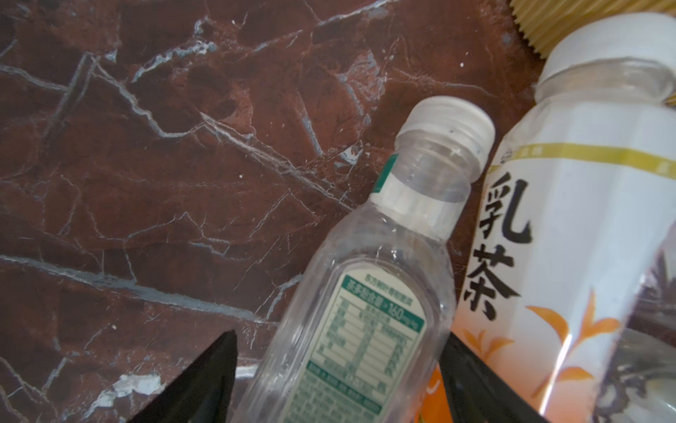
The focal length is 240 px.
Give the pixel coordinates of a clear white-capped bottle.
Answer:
(365, 286)

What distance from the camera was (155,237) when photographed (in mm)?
143

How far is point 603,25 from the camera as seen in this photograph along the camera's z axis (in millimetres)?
90

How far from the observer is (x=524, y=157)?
9.1 centimetres

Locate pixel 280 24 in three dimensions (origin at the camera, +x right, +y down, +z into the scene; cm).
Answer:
(-3.3, -10.1, 13.8)

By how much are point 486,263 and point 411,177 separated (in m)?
0.045

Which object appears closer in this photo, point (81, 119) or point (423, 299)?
point (423, 299)

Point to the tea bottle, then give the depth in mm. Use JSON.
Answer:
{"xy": [548, 256], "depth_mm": 81}

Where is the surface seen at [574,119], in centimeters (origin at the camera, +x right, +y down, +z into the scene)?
(8.2, -2.9, 8.2)

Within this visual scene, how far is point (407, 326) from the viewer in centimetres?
7.7

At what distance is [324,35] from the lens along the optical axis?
0.449 feet

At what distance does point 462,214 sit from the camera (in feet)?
0.439

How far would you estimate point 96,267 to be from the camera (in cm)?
14.6

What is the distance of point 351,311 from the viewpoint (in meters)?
0.079

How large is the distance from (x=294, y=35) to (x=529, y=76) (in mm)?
134

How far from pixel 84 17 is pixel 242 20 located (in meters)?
0.098

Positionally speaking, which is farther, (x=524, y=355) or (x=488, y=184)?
(x=488, y=184)

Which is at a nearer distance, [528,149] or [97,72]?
[528,149]

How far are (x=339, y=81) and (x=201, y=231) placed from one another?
11.6cm
